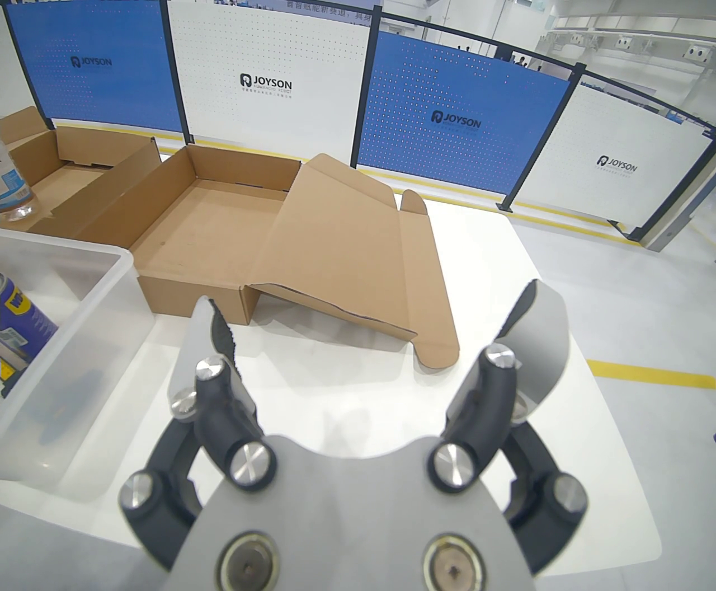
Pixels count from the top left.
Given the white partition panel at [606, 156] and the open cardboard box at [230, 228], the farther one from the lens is the white partition panel.
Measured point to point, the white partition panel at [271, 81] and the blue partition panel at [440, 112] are 51.7 inches apart.
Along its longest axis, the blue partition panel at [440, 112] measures 54.6 inches.
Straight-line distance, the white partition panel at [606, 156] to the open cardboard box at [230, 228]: 115.3 inches.
